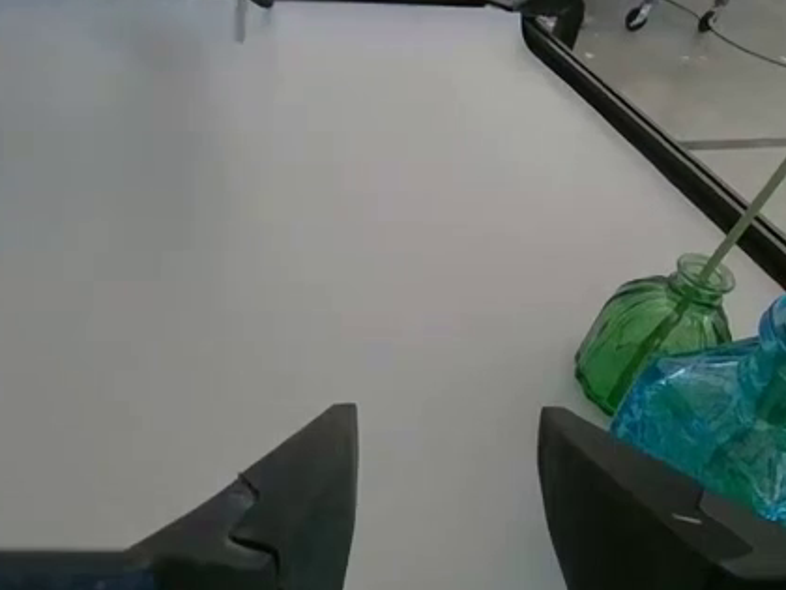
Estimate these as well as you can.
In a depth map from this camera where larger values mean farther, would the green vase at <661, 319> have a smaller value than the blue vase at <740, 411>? no
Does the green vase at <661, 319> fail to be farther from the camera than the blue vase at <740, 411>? no
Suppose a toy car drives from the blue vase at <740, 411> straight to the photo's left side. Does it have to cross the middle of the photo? yes
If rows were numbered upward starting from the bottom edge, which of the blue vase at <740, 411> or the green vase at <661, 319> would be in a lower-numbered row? the blue vase
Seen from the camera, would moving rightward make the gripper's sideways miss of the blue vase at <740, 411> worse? no
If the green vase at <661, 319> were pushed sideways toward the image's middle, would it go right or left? left
